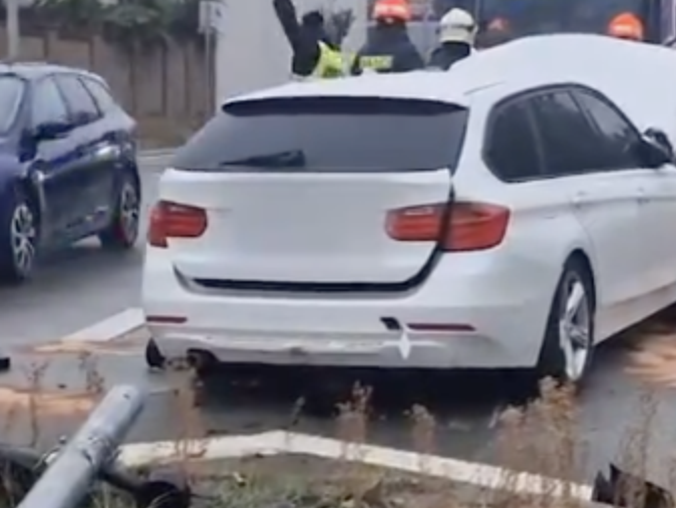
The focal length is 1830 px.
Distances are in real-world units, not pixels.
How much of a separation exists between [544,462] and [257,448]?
2.09 m

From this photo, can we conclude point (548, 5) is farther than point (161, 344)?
Yes

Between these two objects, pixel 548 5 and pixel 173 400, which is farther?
pixel 548 5

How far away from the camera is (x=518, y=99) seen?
8960 mm

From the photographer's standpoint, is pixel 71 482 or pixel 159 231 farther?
pixel 159 231

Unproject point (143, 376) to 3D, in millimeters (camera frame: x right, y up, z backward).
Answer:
(-970, -612, -9268)

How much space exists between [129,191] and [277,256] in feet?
25.1

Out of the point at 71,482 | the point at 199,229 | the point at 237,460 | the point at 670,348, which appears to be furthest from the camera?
the point at 670,348

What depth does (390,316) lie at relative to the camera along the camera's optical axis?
7.98 meters

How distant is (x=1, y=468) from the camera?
18.5 ft

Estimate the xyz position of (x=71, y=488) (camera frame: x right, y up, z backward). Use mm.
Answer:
(-714, -630, -4992)

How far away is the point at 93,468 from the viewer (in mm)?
5165

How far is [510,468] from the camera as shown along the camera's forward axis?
18.7 ft

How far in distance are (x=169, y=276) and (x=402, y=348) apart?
3.81ft

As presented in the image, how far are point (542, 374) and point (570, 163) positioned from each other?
125 cm

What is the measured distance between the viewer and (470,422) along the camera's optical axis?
810 cm

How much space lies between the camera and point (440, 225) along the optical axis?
315 inches

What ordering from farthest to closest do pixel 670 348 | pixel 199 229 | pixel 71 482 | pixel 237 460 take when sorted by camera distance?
pixel 670 348 → pixel 199 229 → pixel 237 460 → pixel 71 482

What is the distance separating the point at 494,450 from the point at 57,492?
9.36ft

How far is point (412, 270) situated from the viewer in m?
8.01

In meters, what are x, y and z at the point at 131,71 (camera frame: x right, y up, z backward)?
(-5.31, 4.71, -47.69)

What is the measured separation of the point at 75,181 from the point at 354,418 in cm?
827

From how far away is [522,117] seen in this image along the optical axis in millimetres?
8858
